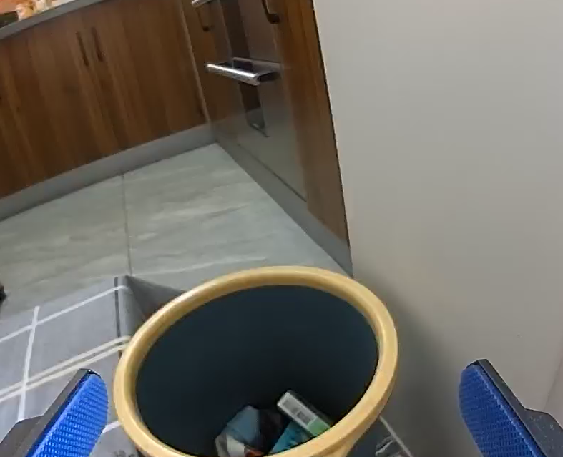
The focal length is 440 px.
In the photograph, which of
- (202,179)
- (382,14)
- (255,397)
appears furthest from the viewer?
(202,179)

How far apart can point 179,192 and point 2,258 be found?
70.0 cm

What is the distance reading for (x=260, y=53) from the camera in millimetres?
911

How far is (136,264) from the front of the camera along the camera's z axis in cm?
112.1

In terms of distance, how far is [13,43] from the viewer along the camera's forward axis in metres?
1.44

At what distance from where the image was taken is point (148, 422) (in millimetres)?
362

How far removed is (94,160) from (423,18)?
69.85 inches

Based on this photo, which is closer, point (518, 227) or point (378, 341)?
point (518, 227)

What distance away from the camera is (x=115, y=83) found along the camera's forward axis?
167.7cm

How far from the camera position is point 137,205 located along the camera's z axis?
4.880ft

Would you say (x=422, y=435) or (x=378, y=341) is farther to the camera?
(x=422, y=435)

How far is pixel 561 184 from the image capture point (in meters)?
0.19

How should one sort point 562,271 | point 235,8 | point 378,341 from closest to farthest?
point 562,271
point 378,341
point 235,8

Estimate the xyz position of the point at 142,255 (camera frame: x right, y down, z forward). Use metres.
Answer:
(-0.378, 0.072, 1.158)

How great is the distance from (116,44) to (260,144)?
0.92 m

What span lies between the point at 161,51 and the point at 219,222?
0.92 m

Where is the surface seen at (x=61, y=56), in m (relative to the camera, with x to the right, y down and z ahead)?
(-0.898, -0.714, 1.545)

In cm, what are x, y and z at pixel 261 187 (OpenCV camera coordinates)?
(-6.3, -12.9, 138.8)

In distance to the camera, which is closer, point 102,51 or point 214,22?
point 214,22

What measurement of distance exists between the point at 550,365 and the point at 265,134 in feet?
3.14

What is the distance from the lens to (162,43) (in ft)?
5.53

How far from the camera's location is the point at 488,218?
25.8 cm

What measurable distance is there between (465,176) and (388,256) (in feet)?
0.52
